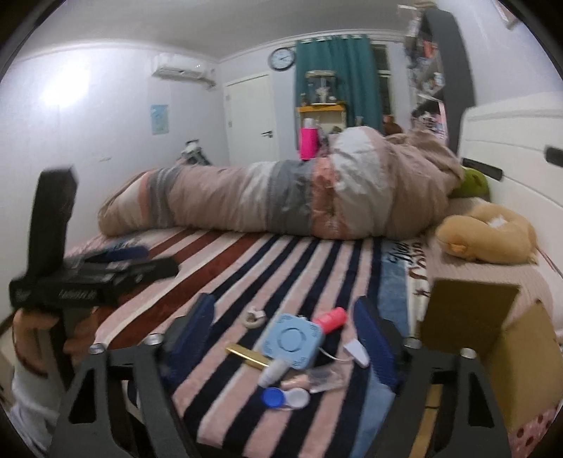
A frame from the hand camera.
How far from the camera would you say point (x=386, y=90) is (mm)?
Around 2186 mm.
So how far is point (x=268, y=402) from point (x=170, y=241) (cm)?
Around 71 cm.
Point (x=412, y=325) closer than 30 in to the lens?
Yes.
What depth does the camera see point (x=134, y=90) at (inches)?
Around 66 in.
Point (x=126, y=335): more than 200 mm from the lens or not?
Yes.
